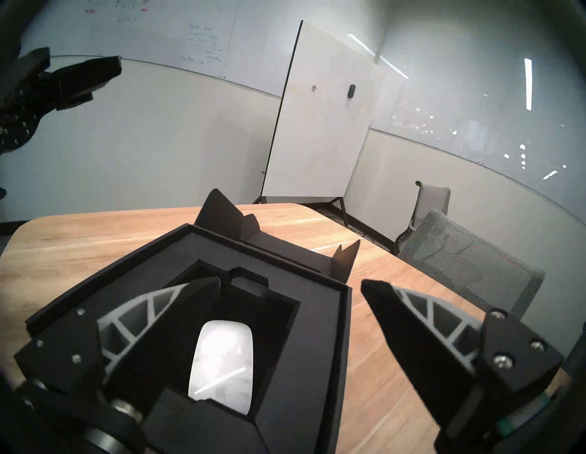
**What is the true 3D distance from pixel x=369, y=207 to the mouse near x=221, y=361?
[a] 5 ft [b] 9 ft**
b

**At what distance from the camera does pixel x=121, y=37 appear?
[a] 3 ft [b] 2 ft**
a

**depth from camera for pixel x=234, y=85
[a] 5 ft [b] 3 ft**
a

